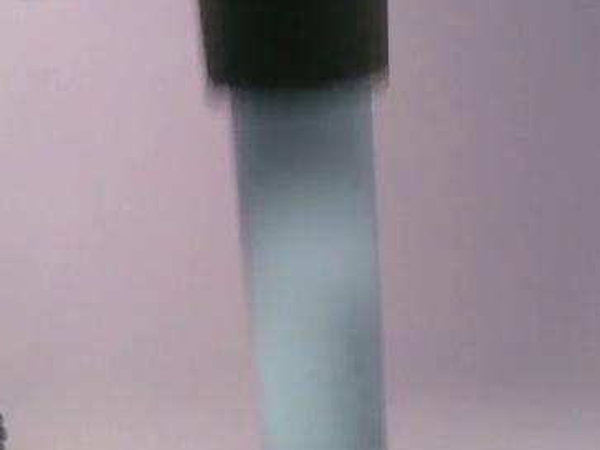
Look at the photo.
Question: What depth would a depth sensor at the camera report for pixel <414, 129>?
Options: 216 mm | 463 mm | 101 mm | 989 mm
Answer: 463 mm

Question: Find the depth of pixel <415, 376>.
Options: 335 mm | 217 mm | 518 mm | 140 mm
Answer: 518 mm

Question: What distance is pixel <440, 272> from the camera at?
Options: 813 mm | 174 mm | 486 mm | 291 mm
Answer: 486 mm

Question: Which one is deeper in the image, pixel <514, 437> or pixel <266, 204>?
Options: pixel <266, 204> | pixel <514, 437>
Answer: pixel <514, 437>

